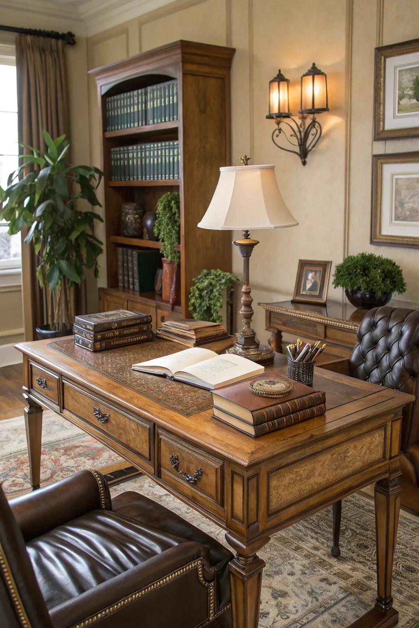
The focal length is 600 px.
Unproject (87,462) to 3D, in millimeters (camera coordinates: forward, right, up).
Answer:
(3273, -667, -812)

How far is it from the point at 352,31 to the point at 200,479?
8.92ft

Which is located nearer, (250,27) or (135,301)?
(250,27)

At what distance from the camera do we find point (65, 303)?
5012mm

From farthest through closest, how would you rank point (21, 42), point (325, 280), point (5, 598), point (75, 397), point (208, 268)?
point (21, 42) → point (208, 268) → point (325, 280) → point (75, 397) → point (5, 598)

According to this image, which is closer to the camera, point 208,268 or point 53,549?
point 53,549

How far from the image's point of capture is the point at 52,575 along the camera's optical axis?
1.50 meters

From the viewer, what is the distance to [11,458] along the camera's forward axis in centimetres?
333

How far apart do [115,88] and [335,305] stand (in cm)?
271

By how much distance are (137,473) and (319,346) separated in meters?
1.55

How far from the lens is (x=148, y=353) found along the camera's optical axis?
2359 millimetres

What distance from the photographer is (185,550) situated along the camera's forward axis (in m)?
1.48

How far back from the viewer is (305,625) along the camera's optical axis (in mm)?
1991

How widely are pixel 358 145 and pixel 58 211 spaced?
2.41 m

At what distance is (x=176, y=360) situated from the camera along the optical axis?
6.95 feet

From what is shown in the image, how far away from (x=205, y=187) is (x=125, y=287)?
132 centimetres

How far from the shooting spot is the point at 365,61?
128 inches

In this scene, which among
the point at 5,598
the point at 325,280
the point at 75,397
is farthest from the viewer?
the point at 325,280

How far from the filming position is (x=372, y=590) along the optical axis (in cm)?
215

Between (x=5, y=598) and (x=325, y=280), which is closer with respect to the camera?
(x=5, y=598)

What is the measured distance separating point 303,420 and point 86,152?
464cm

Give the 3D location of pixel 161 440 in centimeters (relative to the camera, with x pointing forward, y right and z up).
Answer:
(178, -14, -38)

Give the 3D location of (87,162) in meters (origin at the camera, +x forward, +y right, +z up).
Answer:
(5.72, -1.16, 1.44)
